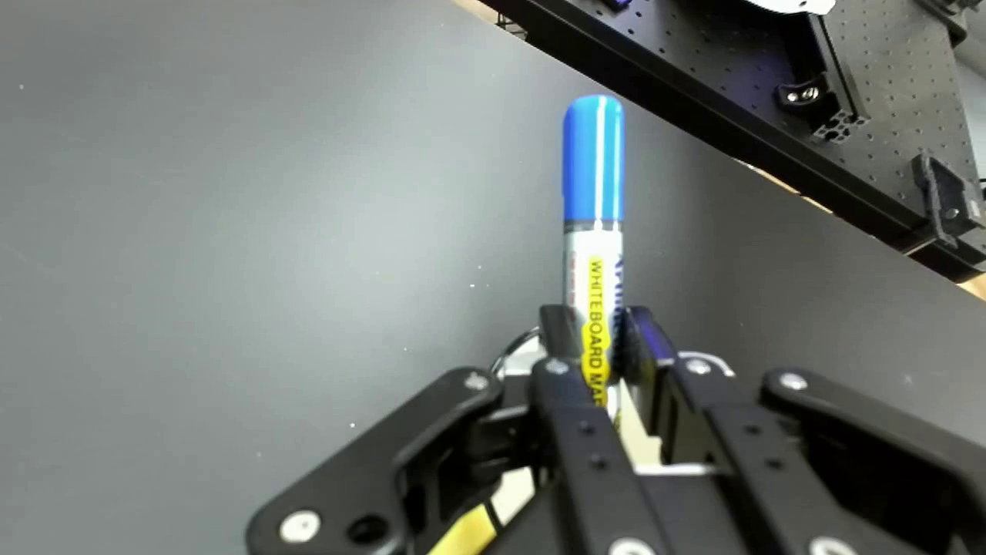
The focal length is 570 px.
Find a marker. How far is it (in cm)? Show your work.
Location: (594, 116)
Endpoints: (564, 257), (622, 257)
Apparent size = 622 − 564 = 58 px
Real size ≈ 1.8 cm
Depth = focal length × real size ÷ apparent size = 570 × 1.8 ÷ 58 = 17.7 cm
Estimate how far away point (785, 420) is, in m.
0.11
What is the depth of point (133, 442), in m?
0.22
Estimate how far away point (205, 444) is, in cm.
22.6
